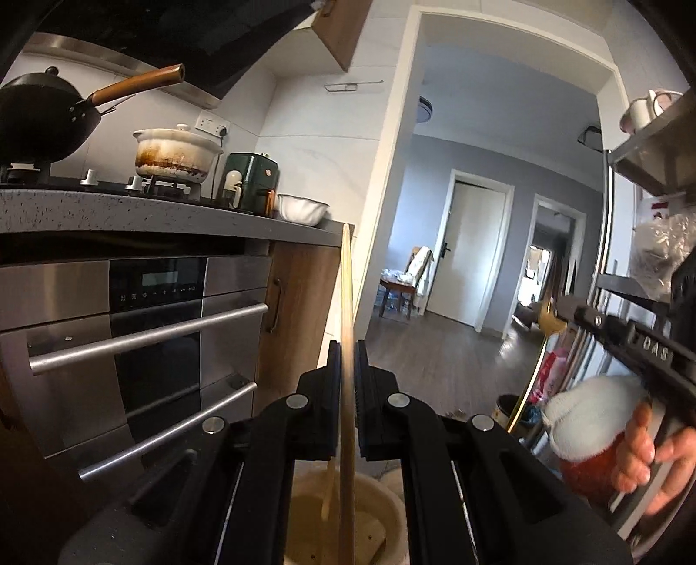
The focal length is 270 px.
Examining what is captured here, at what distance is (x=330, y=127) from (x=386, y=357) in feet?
5.162

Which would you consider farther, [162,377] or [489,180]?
[489,180]

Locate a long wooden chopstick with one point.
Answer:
(346, 296)

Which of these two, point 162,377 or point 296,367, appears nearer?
point 162,377

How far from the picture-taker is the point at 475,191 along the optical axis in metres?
3.232

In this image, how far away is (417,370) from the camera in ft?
5.908

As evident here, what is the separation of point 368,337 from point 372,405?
2.222 metres

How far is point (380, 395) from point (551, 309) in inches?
6.59

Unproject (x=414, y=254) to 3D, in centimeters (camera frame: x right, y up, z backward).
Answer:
(85.0, 37.5, -315.5)

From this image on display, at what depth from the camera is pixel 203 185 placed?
35.22 inches

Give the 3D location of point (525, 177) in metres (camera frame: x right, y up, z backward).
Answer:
(2.462, 1.475, -2.798)

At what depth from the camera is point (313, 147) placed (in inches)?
40.14

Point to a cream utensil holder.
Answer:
(383, 500)

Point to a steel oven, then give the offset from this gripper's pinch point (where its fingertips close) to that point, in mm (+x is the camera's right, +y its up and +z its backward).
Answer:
[143,330], offset (-286, -30, -170)

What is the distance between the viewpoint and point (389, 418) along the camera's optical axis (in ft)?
0.243

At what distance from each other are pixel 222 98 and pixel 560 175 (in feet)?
13.238

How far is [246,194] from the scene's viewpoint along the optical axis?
3.085ft

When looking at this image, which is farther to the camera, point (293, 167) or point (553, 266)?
point (553, 266)

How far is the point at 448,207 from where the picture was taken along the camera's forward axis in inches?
127.55

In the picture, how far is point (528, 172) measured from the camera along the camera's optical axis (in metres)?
2.772

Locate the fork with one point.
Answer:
[537,370]

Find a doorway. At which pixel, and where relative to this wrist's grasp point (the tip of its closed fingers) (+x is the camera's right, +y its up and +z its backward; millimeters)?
(478, 261), offset (1825, 366, -3171)
